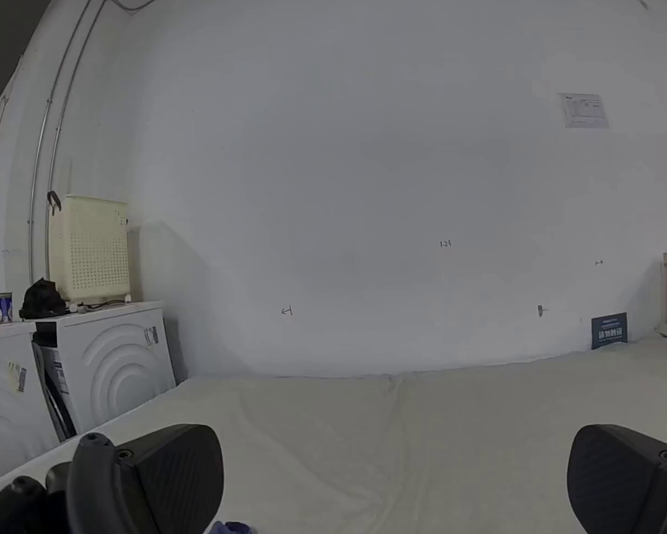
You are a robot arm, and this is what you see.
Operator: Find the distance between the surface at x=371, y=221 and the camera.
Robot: 115.5 cm.
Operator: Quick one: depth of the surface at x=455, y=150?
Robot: 105.8 cm.
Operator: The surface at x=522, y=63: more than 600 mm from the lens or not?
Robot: Yes.
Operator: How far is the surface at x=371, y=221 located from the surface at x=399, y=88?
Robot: 56.3 cm.
